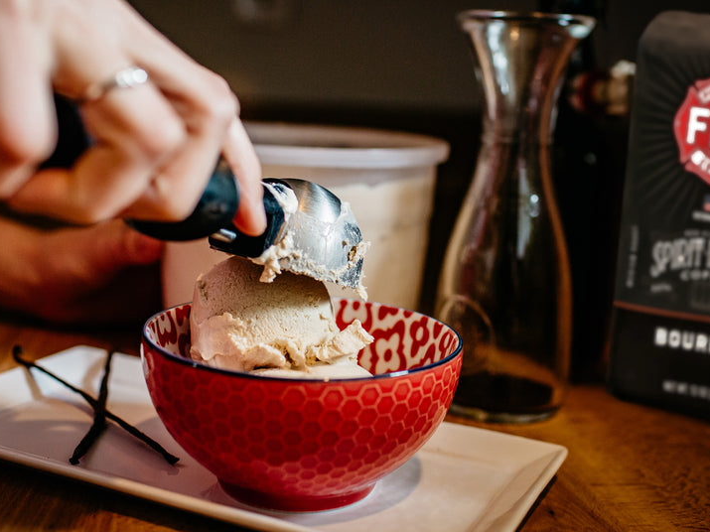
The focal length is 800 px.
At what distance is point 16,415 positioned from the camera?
59 cm

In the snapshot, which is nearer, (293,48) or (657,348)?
(657,348)

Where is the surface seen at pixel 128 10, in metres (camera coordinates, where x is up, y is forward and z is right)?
(0.11, 0.36, -0.10)

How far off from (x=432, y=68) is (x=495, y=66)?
0.38 m

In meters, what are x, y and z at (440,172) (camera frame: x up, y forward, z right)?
(0.12, 0.99, 0.11)

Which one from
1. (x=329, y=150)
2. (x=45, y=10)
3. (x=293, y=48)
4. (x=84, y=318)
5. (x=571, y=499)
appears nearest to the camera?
(x=45, y=10)

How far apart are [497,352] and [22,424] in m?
0.38

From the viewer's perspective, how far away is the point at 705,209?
2.14 feet

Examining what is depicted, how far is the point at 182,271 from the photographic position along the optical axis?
74 centimetres

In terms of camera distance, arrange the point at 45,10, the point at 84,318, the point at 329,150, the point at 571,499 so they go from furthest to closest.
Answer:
1. the point at 84,318
2. the point at 329,150
3. the point at 571,499
4. the point at 45,10

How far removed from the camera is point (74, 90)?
1.07 ft

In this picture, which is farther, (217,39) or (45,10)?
(217,39)

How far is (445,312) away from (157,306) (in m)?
0.34

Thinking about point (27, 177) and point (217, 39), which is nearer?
point (27, 177)

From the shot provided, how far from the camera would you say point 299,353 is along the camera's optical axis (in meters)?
0.50

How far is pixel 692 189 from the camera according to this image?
66 centimetres

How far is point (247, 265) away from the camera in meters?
0.50

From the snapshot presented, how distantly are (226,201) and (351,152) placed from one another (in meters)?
0.30

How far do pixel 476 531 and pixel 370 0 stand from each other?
29.6 inches

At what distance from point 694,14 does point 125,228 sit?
57cm

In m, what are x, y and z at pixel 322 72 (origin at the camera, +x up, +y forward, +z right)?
(0.25, 1.05, -0.04)

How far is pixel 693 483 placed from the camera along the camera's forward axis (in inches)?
21.9

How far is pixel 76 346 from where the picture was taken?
0.75m
